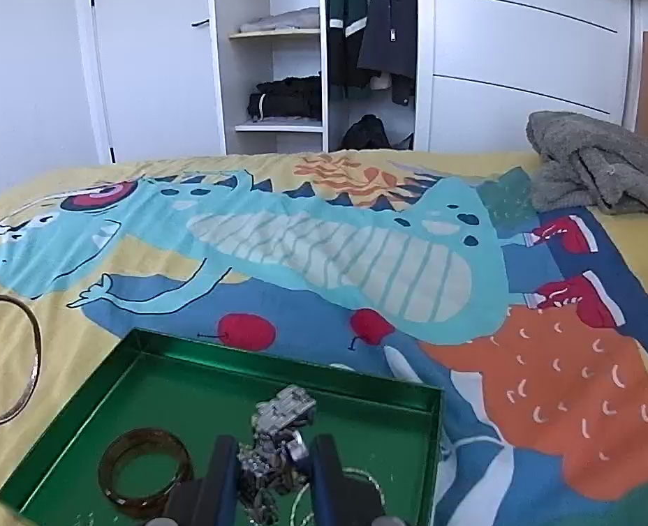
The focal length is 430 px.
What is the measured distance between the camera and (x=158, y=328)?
44.2 cm

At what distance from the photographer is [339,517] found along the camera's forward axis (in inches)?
2.96

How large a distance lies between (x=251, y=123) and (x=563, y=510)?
166.1cm

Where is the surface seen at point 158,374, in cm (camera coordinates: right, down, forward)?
(-15.9, 10.5, 37.9)

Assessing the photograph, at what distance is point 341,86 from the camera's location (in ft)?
5.00

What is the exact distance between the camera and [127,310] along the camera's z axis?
18.57 inches

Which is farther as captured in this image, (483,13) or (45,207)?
(483,13)

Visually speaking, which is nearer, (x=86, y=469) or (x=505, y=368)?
(x=86, y=469)

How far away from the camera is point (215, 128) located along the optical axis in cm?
214.4

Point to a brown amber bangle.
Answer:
(145, 472)

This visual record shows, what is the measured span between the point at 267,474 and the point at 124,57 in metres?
2.54

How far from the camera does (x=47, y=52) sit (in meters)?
1.80

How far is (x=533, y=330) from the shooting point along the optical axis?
42.8cm

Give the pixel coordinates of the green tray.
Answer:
[51, 457]

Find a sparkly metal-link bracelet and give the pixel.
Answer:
(278,443)

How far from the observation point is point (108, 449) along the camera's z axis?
0.930ft

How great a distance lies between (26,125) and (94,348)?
6.817 ft

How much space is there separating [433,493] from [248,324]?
26.5cm

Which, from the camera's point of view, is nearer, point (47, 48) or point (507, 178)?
point (507, 178)

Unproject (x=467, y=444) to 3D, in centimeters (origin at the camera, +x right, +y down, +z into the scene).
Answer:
(11.6, 13.6, 30.0)
